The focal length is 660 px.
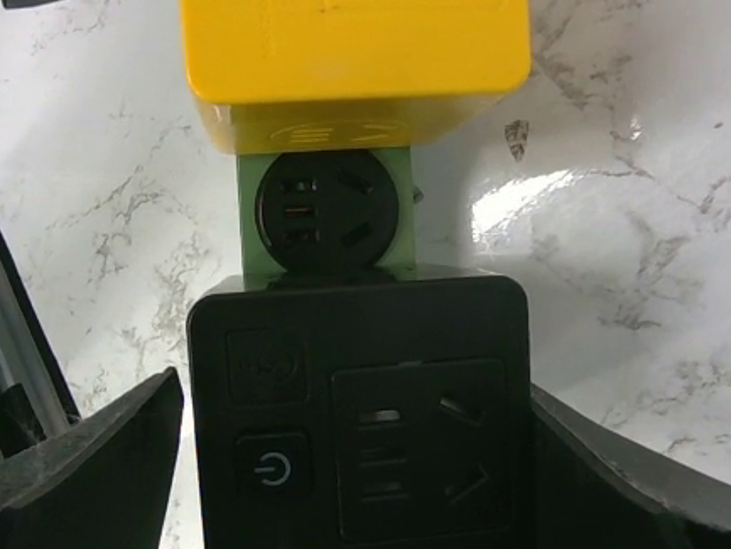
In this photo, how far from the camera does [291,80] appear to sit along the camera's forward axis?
10.7 centimetres

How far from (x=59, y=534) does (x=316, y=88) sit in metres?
0.075

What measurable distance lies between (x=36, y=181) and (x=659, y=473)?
0.913 ft

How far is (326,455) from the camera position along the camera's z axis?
0.373 feet

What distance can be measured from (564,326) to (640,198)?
3.8cm

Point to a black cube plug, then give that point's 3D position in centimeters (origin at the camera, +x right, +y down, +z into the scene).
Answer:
(357, 448), at (-0.2, 3.0, 11.4)

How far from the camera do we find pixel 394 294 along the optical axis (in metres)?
0.115

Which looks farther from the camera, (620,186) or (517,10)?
(620,186)

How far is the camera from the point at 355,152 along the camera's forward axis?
153 mm

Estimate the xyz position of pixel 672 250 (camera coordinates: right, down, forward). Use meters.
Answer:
(0.076, -0.006, 0.166)

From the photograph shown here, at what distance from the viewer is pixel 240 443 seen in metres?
0.112

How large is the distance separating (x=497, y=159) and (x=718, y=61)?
57 millimetres

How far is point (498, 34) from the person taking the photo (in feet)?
0.355

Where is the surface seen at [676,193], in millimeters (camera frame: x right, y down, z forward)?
(76, -20, 165)

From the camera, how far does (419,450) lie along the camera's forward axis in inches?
4.52

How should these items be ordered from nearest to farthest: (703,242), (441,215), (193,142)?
(703,242) → (441,215) → (193,142)

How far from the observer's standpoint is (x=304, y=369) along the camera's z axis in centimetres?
11.3

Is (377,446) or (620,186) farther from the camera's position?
(620,186)
